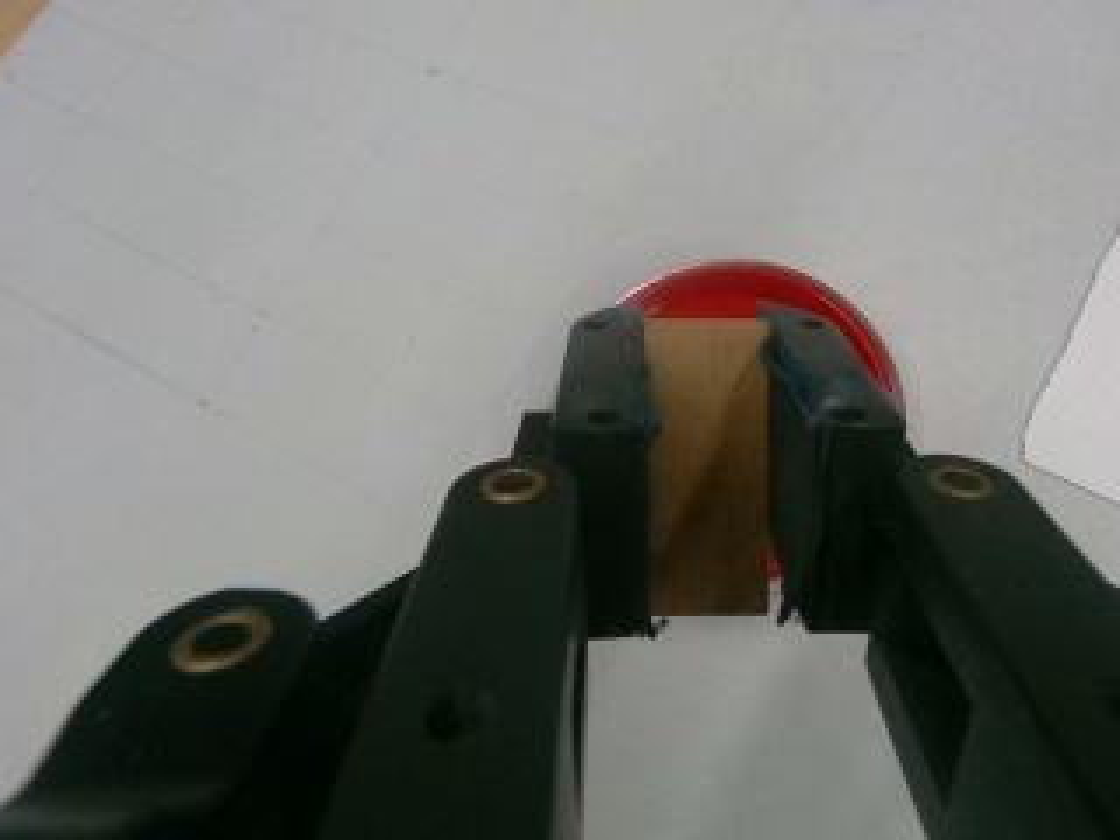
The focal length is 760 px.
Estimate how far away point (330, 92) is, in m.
0.234
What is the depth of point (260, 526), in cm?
19.6
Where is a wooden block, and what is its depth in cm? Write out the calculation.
Pixel: (705, 456)
Opposite edges: (705, 323), (705, 614)
Size in pixels = 614 − 323 = 291 px
Physical size ≈ 3.8 cm
Depth = focal length × physical size / size in pixels = 760 × 3.8 / 291 = 9.9 cm
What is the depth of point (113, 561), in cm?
19.9
